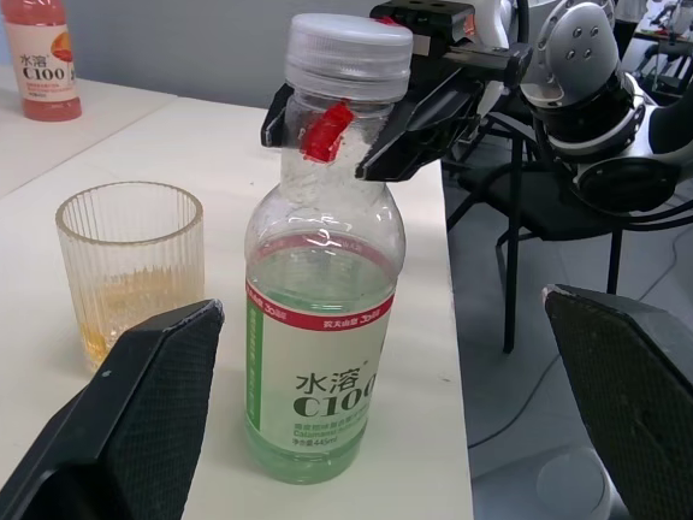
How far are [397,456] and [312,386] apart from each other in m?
0.081

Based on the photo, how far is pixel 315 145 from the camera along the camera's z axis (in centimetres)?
15.1

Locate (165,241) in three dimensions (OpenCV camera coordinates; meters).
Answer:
(-0.084, -0.009, 0.218)

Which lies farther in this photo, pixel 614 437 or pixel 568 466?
pixel 568 466

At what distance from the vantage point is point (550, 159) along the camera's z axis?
0.366m

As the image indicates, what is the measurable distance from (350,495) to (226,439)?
68mm

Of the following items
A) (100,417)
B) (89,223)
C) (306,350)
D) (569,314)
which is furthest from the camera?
(89,223)

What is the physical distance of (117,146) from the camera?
520 millimetres

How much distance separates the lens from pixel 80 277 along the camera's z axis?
8.71 inches

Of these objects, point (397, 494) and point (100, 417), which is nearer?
point (100, 417)

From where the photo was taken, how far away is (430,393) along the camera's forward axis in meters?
0.284

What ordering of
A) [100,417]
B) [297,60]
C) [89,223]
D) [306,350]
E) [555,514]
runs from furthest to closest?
[555,514], [89,223], [306,350], [297,60], [100,417]

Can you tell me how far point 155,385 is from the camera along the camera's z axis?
67 millimetres

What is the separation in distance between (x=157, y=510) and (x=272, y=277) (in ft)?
0.374

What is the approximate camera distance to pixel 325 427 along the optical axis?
21.0 centimetres

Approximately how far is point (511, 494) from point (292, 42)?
0.381m

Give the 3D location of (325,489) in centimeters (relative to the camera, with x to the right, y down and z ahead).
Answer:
(-1.0, 10.9, 22.3)

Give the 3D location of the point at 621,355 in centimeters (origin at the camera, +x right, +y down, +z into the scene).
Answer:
(4.3, 1.5, 7.5)

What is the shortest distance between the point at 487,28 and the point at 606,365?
180 mm

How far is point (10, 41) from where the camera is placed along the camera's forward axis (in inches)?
20.22

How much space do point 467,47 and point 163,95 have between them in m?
0.600

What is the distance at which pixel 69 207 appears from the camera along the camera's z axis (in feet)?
0.759
